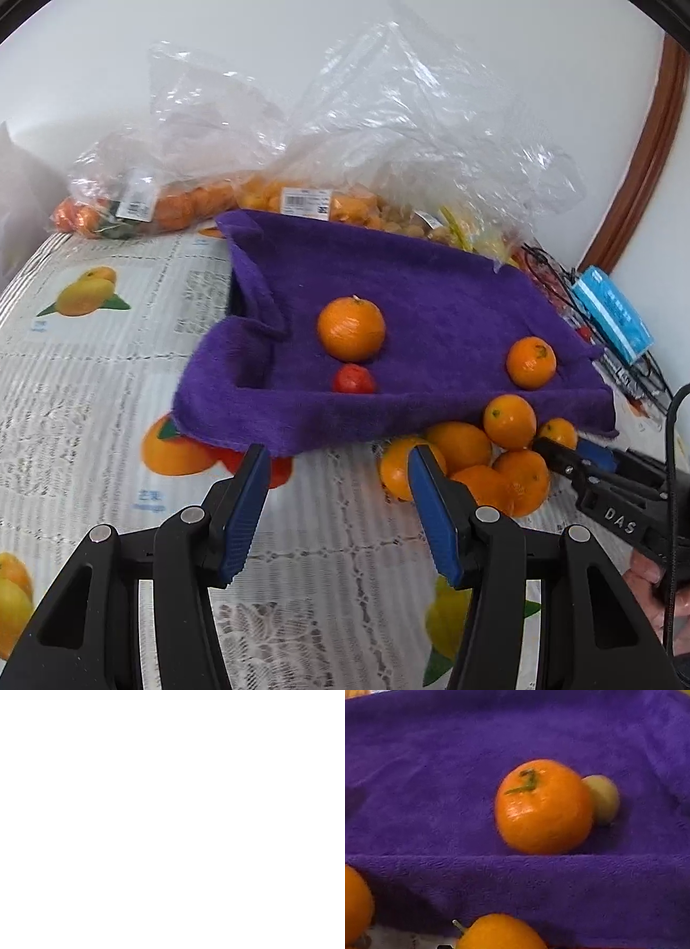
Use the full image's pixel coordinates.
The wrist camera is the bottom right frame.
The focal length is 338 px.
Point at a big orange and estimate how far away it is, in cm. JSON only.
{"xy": [543, 806], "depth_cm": 13.0}
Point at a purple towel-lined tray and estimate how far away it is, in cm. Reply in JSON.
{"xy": [442, 760], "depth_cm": 22.5}
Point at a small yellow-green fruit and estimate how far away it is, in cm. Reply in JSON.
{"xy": [602, 798], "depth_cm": 15.4}
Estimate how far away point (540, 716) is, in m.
0.249
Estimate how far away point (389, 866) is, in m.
0.122
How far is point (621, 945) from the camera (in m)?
0.125
